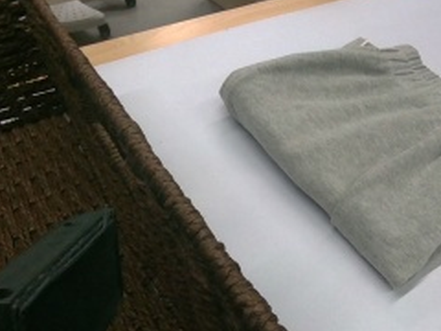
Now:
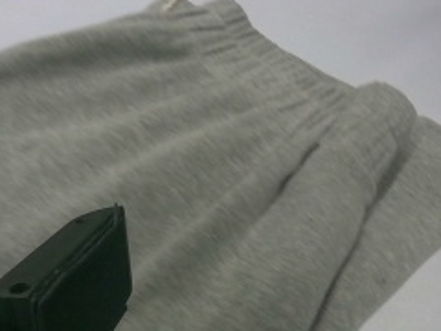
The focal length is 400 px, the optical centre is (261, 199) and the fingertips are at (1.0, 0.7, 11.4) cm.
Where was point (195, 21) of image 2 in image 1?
[392, 55]
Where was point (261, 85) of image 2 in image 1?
[431, 95]
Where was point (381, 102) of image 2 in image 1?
out of view
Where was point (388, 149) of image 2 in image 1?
out of view
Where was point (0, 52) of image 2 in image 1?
[285, 56]
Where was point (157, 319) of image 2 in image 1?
[379, 195]
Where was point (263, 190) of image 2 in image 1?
[435, 147]
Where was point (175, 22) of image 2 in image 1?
[381, 54]
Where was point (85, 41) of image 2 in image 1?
[332, 57]
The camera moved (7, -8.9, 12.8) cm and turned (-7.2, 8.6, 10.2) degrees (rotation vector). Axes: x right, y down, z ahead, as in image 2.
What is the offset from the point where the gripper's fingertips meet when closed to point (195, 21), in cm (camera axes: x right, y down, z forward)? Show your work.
Match in image 1: (392, 55)
Lens distortion: small
Corrected for the turn = (392, 55) rotated by (7.2, -8.6, -10.2) degrees = (302, -15)
Shift in x = 302 − 195 = 107 px
Pixels from centre = 302 − 261 = 41 px
Depth = (focal length × move right − pixels from centre × move ahead) / shift = (400 × 7 − 41 × 12.8) / 107 = (2800 − 524.8) / 107 = 2275.2 / 107 = 21.3 cm
Right of the camera = (x − centre x) × depth / focal length = (195 − 261) × 21.3 / 400 = -3.5 cm
Down from the camera = (y − centre y) × depth / focal length = (21 − 199) × 21.3 / 400 = -9.5 cm
Offset = (right, down, depth) − fingertips = (-3.5, -9.5, 21.3) − (1.0, 0.7, 11.4) = (-4.5, -10.2, 9.9) cm
If I closed now, would that point be between the fingertips? no
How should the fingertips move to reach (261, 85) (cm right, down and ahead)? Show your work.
Match in image 1: (431, 95)
Lens distortion: small
Corrected for the turn = (431, 95) rotated by (7.2, -8.6, -10.2) degrees = (345, 22)
Shift in x = 345 − 261 = 84 px
Pixels from centre = 345 − 261 = 84 px
Depth = (focal length × move right − pixels from centre × move ahead) / shift = (400 × 7 − 84 × 12.8) / 84 = (2800 − 1075.2) / 84 = 1724.8 / 84 = 20.5 cm
Right of the camera = (x − centre x) × depth / focal length = (261 − 261) × 20.5 / 400 = 0.0 cm
Down from the camera = (y − centre y) × depth / focal length = (85 − 199) × 20.5 / 400 = -5.8 cm
Offset = (right, down, depth) − fingertips = (0.0, -5.8, 20.5) − (1.0, 0.7, 11.4) = (-1.0, -6.5, 9.1) cm
If I closed now, would that point be between the fingertips? no
